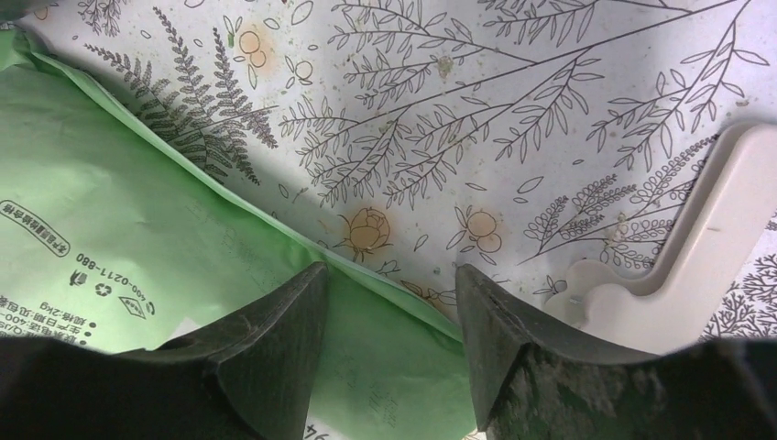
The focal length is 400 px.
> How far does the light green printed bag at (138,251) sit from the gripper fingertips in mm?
89
